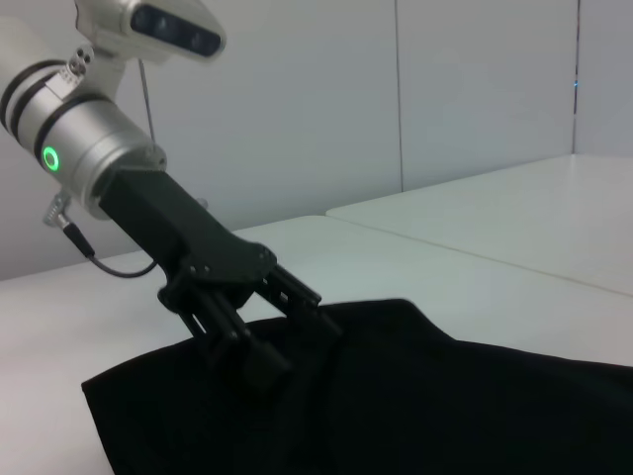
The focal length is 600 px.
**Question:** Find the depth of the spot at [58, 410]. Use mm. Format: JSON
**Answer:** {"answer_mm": 391}

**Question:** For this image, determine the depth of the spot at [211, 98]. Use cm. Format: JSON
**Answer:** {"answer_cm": 81.5}

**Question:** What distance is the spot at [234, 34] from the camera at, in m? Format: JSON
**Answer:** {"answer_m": 0.812}

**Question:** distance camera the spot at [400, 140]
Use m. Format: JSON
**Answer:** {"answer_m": 0.973}

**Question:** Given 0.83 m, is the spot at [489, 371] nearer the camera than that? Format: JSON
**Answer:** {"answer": true}

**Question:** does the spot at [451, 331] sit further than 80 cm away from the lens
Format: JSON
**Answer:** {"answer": false}

